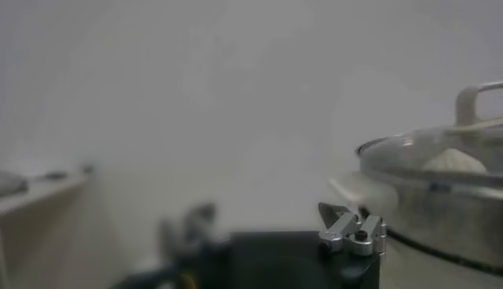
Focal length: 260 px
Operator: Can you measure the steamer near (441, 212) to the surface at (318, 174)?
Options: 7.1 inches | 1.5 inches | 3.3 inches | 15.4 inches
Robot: 15.4 inches
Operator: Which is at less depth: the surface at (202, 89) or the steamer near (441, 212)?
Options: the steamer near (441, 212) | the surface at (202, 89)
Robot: the steamer near (441, 212)
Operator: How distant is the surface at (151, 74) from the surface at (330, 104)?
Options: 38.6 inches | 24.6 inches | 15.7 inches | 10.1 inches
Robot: 15.7 inches
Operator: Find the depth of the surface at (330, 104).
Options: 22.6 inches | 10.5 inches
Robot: 22.6 inches
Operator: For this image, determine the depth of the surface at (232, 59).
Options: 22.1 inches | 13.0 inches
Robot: 22.1 inches
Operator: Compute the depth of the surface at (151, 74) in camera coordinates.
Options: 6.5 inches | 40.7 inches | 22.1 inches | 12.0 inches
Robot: 22.1 inches
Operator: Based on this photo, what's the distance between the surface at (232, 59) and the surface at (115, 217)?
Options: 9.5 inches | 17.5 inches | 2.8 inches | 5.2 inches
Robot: 17.5 inches
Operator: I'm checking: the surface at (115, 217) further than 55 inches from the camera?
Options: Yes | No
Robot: No
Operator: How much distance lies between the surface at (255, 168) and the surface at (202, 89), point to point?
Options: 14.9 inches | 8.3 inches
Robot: 8.3 inches
